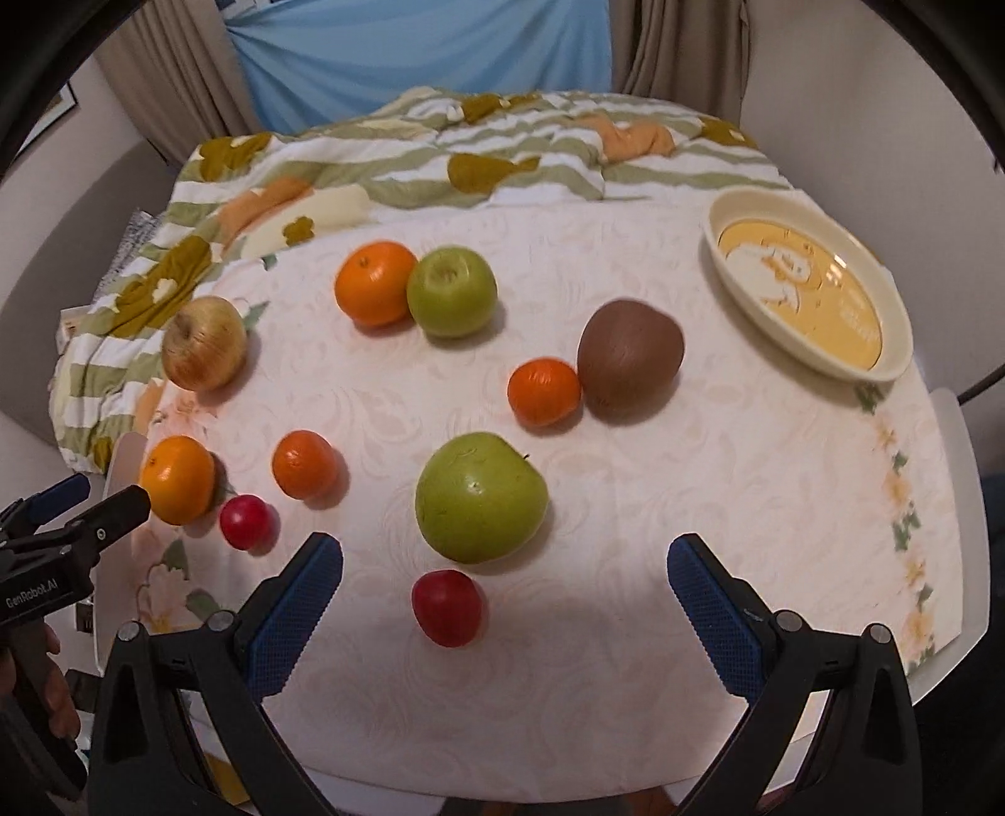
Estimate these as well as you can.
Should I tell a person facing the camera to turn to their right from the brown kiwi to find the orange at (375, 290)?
Yes.
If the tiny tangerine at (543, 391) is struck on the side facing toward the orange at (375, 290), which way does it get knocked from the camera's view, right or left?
Right.
